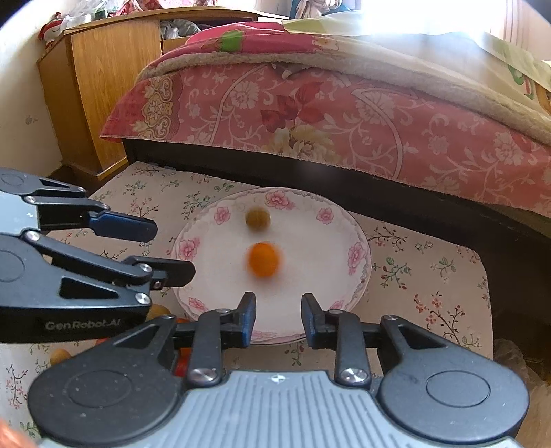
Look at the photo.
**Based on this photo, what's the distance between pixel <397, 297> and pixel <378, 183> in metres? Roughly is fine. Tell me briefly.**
The estimated distance from pixel <378, 183> to pixel <397, 297> is 0.13 metres.

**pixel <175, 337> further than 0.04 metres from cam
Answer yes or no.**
Yes.

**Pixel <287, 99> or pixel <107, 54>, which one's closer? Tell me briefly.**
Pixel <107, 54> and pixel <287, 99> differ in depth, and the closer of them is pixel <287, 99>.

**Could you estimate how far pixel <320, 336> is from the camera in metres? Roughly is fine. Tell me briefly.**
Measured from the camera, pixel <320, 336> is 0.10 metres away.

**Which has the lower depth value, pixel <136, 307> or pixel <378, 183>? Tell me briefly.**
Between pixel <378, 183> and pixel <136, 307>, the nearer to the camera turns out to be pixel <136, 307>.

